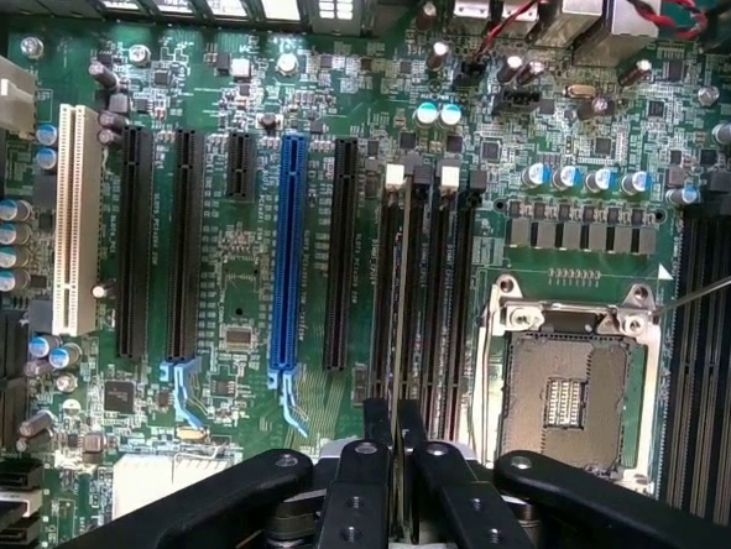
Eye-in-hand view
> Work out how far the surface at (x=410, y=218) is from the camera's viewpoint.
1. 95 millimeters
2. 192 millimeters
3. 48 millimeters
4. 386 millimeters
2. 192 millimeters
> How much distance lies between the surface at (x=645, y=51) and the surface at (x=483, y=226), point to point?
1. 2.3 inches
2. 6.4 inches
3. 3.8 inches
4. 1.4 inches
3. 3.8 inches
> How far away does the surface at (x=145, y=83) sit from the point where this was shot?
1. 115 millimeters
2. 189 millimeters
2. 189 millimeters
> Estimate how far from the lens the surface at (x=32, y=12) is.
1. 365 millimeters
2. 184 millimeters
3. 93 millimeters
2. 184 millimeters
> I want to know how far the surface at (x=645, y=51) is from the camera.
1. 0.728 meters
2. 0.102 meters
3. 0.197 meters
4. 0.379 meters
3. 0.197 meters
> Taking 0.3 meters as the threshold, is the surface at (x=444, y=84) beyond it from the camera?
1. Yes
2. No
2. No
